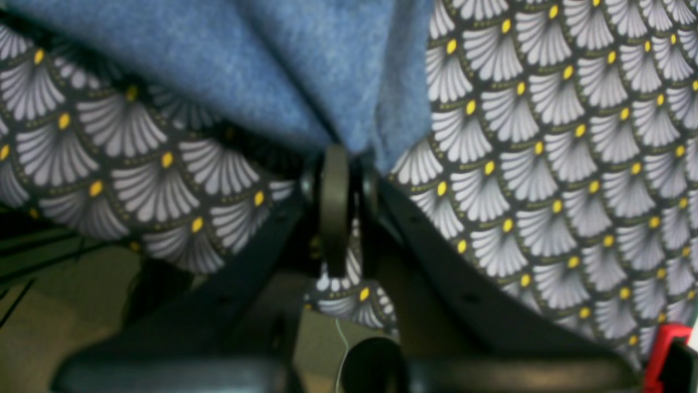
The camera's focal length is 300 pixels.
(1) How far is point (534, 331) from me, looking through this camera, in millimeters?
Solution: 50 mm
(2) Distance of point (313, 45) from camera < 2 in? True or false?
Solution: false
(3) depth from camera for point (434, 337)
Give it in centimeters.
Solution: 6.4 cm
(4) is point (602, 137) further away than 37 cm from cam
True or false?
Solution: false
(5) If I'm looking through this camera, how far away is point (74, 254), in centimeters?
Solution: 39.7 cm
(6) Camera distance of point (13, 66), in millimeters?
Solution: 111 mm
